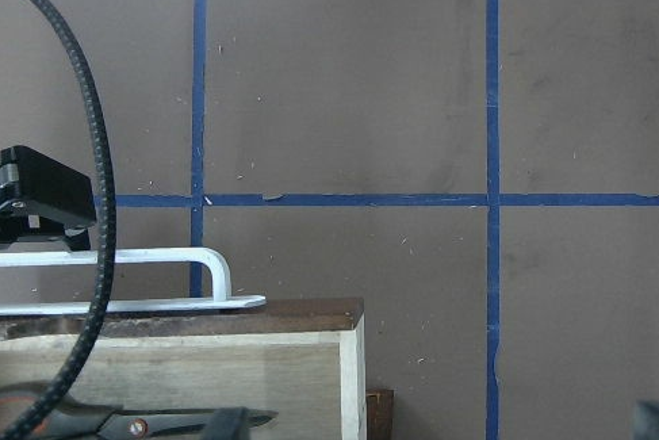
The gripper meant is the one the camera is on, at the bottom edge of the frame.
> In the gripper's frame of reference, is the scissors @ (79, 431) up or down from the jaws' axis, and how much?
The up/down move of the end effector in its own frame that lines it up with the scissors @ (79, 431) is 107 millimetres down.
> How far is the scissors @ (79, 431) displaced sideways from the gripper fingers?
To be in line with the scissors @ (79, 431), the fingertips should slide 200 millimetres to the left.
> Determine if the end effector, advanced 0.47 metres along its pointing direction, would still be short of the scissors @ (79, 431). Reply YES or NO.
NO
